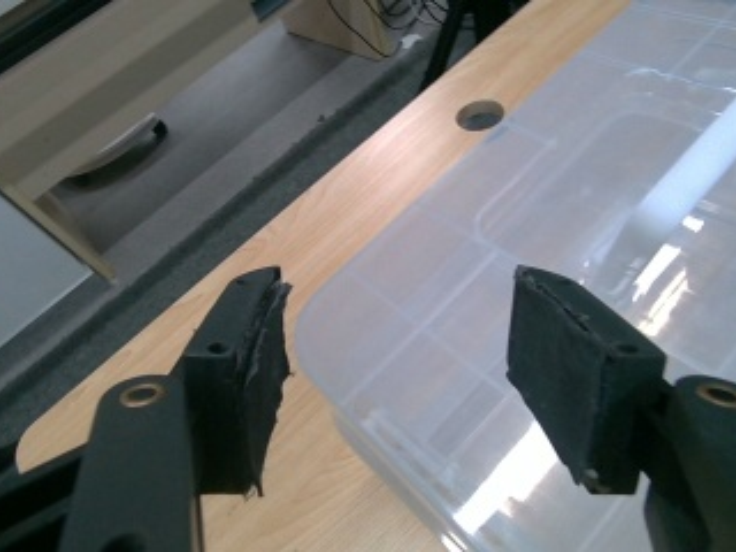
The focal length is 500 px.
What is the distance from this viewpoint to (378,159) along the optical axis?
1.745 feet

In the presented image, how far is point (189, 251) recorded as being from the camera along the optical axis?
1438mm

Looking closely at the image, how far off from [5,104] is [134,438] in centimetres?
136.9

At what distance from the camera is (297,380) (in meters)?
0.401

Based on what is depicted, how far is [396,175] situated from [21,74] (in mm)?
1062

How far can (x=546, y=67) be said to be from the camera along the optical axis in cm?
54.7

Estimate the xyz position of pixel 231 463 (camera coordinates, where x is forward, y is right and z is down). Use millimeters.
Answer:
(76, -21, 29)

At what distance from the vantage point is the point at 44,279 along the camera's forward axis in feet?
4.285

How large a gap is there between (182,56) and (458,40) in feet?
3.019

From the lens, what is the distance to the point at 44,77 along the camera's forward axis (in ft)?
3.676

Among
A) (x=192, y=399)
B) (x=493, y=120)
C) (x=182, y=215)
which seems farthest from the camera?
(x=182, y=215)

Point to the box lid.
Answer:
(658,169)

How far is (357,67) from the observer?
175.3 cm

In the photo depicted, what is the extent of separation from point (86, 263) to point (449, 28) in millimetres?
1230

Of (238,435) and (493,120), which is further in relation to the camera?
(493,120)

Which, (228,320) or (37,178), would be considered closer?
(228,320)

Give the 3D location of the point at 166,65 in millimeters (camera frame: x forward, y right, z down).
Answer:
(1296, -536, -559)

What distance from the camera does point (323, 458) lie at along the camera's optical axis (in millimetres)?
359
